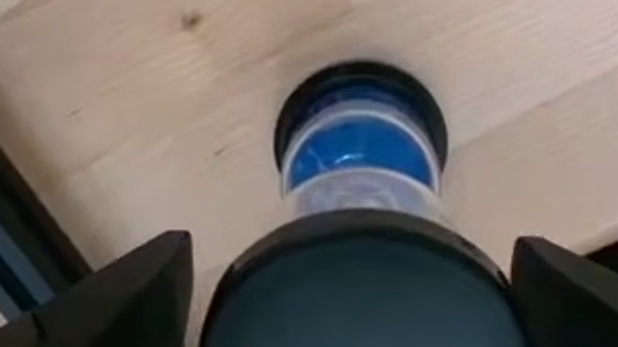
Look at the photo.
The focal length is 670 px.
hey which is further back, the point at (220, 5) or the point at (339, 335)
The point at (220, 5)
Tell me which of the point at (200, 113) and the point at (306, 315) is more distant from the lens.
The point at (200, 113)
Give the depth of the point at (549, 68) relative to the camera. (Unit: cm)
Around 17.5 cm
